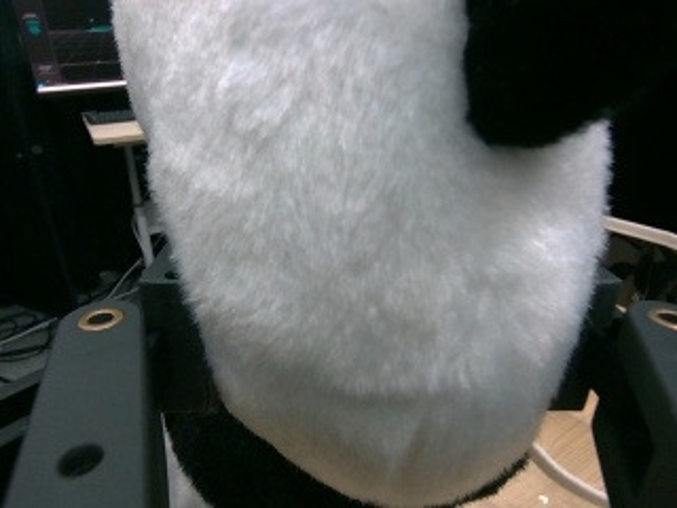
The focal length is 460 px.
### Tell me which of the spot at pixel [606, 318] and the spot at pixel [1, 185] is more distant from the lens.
The spot at pixel [1, 185]

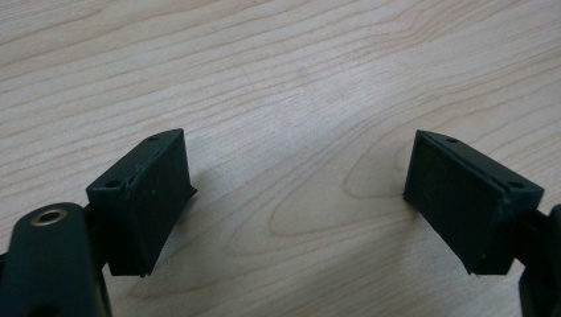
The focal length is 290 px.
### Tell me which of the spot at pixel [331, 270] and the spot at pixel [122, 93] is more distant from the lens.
The spot at pixel [122, 93]

